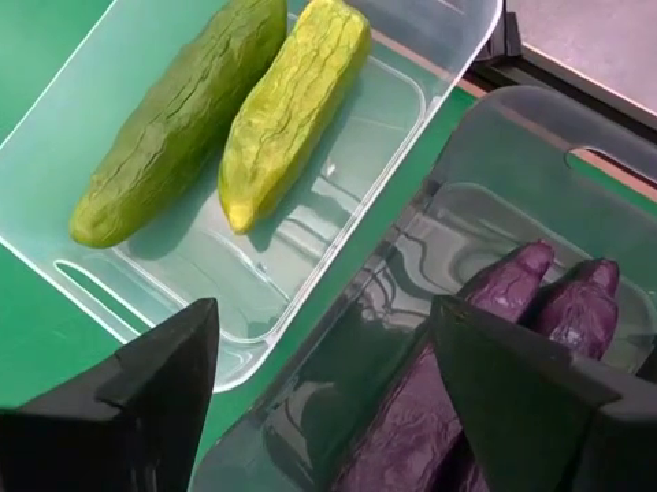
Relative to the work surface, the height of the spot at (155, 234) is 0 in.
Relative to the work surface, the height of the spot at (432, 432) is 2 in.
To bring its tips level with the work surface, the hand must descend 5 in.
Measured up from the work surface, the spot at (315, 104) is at 2 in.
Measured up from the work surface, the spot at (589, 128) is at 3 in.
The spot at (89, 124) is 2 in above the work surface.
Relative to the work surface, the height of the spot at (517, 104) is 3 in.
